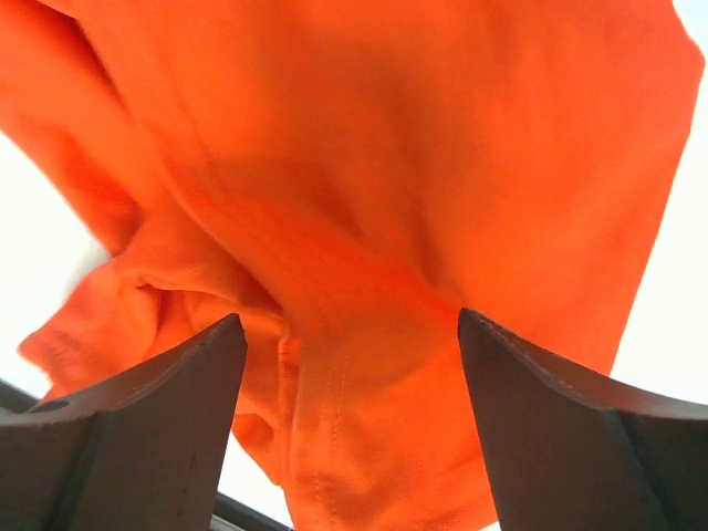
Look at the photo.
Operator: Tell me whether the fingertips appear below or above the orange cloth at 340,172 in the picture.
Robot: below
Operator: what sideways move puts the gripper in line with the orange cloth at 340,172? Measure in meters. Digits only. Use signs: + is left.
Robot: +0.004
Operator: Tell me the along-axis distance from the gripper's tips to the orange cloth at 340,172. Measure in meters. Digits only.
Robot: 0.050
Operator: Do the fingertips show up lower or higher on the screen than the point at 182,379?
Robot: higher
